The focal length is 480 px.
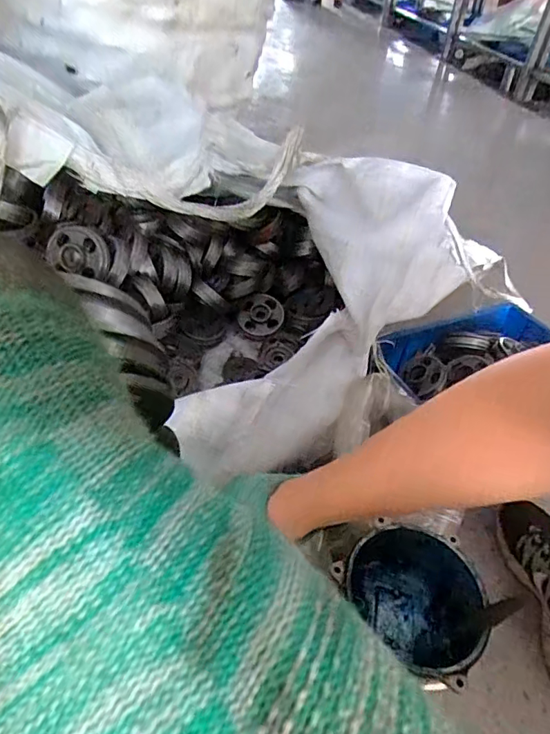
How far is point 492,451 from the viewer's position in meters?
0.319

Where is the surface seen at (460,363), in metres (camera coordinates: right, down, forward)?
(0.325, -0.005, 0.845)

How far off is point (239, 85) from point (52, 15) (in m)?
0.620

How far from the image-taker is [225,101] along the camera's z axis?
174.2 centimetres

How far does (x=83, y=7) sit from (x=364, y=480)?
1.563 meters

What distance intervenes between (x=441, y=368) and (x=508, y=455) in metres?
0.549

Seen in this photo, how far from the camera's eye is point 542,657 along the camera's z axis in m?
0.641

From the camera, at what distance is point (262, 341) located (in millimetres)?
888

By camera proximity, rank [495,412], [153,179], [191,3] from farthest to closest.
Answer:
[191,3], [153,179], [495,412]

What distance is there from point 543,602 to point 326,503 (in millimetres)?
462

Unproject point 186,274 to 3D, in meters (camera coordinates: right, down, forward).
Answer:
(-0.152, -0.159, 0.827)

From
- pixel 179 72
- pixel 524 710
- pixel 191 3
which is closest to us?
pixel 524 710

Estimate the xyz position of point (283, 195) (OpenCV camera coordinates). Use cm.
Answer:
(1.6, -31.7, 89.4)

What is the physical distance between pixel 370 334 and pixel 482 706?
505mm

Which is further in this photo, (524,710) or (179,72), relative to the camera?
(179,72)

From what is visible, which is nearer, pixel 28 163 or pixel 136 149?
pixel 28 163

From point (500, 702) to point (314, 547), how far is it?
36.0 cm

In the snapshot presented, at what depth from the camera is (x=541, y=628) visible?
66.1 cm

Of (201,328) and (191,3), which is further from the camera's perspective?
(191,3)

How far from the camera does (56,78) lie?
4.753ft

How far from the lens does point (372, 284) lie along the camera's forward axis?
725mm

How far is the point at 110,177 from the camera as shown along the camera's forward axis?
0.751 m

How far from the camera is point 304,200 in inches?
34.37
